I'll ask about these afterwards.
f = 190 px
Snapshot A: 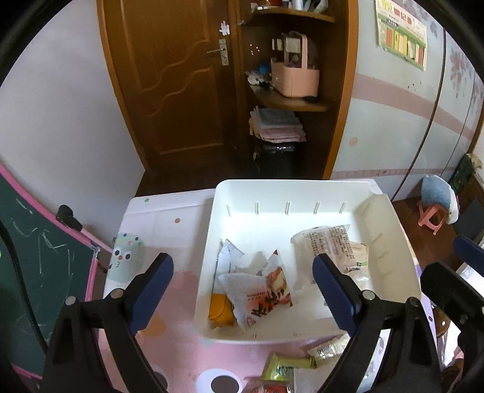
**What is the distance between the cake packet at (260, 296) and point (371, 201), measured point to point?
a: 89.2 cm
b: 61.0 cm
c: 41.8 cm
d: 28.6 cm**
d

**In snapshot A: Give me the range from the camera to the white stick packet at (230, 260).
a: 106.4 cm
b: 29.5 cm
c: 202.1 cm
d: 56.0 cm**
b

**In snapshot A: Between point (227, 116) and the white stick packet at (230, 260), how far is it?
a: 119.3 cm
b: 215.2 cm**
a

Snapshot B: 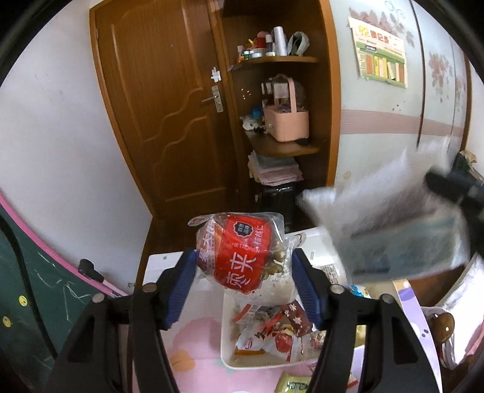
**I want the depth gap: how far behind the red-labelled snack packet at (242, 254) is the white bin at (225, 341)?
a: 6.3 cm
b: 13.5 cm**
b

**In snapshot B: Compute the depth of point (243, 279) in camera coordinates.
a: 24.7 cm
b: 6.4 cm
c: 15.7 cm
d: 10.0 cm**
d

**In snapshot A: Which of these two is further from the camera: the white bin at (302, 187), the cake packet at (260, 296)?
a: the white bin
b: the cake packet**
a

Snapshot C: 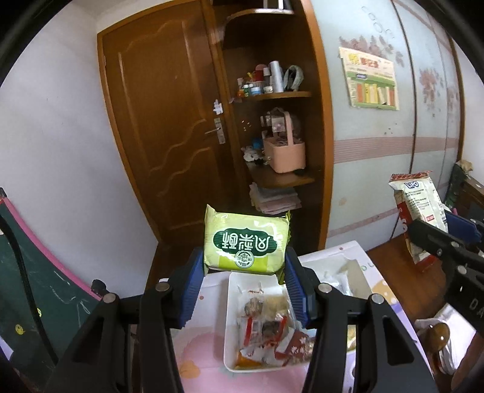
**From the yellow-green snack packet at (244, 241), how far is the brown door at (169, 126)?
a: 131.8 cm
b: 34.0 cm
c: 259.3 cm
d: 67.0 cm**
a

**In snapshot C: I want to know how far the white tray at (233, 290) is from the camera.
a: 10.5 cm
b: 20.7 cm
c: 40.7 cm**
c

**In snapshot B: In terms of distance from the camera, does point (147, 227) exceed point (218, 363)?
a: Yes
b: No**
a

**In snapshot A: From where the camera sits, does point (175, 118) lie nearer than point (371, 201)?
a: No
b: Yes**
a

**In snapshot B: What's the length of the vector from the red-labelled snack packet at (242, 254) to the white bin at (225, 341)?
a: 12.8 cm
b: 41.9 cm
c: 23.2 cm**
c

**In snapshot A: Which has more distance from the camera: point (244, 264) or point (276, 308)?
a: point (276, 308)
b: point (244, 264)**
b

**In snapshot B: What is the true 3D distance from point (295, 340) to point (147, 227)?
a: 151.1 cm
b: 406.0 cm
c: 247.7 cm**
a

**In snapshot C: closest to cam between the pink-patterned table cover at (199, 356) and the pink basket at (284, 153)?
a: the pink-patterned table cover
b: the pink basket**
a

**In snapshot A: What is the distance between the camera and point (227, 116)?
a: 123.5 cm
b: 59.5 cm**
a

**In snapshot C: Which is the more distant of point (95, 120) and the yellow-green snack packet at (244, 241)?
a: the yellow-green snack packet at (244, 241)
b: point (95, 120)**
b

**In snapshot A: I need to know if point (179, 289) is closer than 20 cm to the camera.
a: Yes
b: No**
b

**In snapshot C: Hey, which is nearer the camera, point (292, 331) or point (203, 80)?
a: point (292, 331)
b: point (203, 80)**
a

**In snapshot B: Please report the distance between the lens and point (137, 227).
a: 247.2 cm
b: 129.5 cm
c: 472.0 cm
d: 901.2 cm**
b

